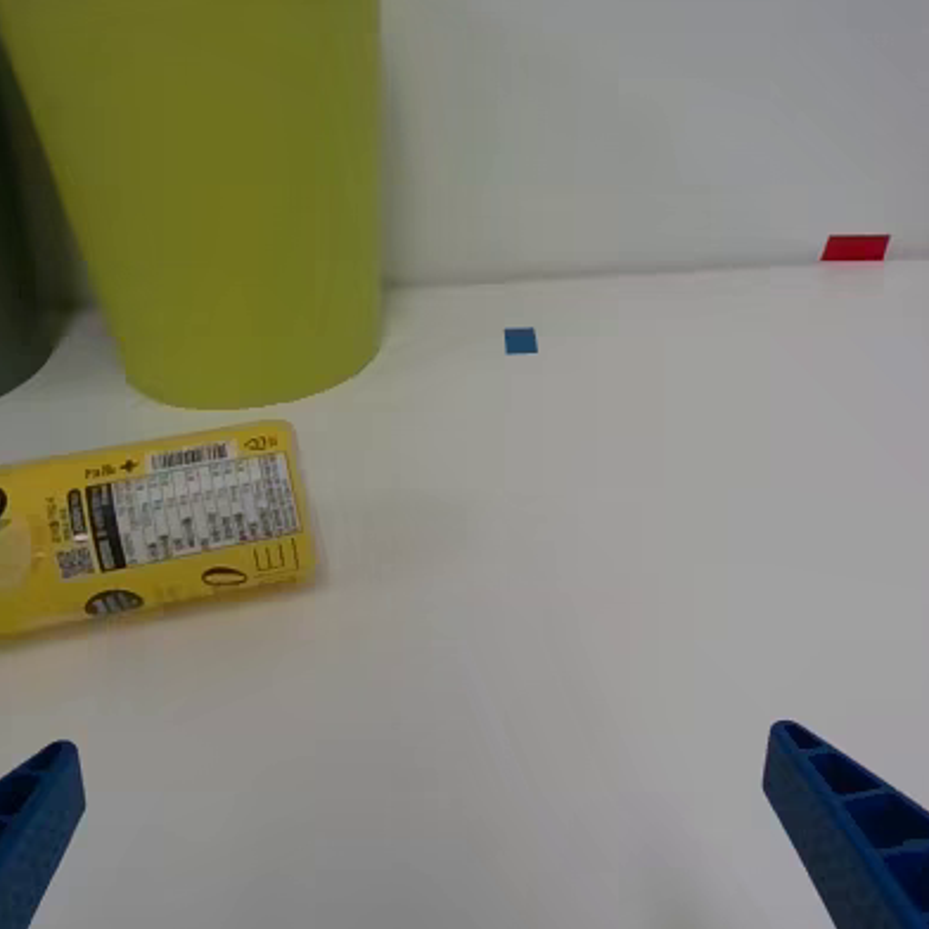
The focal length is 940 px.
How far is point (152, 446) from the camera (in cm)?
35.1
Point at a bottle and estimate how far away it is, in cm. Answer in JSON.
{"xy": [88, 532], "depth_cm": 33.0}
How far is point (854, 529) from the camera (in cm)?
38.7
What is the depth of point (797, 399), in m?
0.486
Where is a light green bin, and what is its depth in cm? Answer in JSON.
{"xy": [202, 155], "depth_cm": 42.7}
